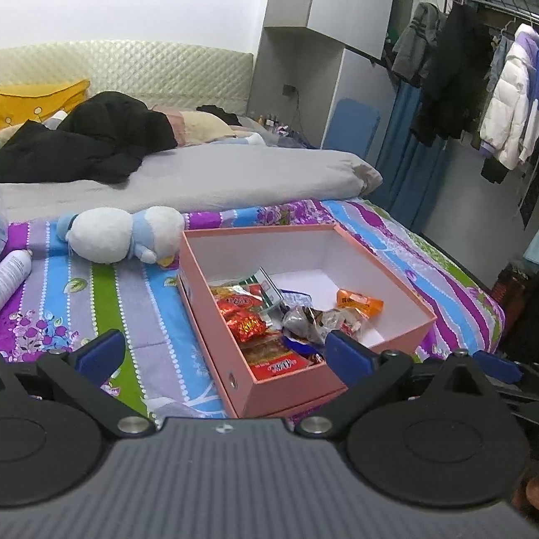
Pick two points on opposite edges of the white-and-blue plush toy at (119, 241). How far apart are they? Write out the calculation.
Real span ≈ 9.8 cm
Endpoints: (119, 261), (121, 209)
Apparent span = sqrt((121 - 119)^2 + (261 - 209)^2) = 52 px
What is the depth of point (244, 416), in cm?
32.9
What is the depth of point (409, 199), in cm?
219.9
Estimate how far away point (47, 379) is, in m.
0.077
